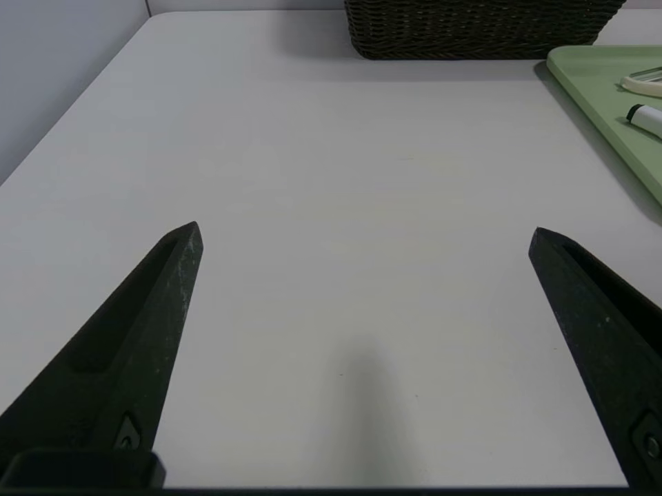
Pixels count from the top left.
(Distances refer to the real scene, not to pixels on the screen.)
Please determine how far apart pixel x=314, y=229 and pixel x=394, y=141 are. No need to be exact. ~4in
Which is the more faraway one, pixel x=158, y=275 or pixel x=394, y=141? pixel x=394, y=141
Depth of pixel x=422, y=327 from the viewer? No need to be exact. ~8in
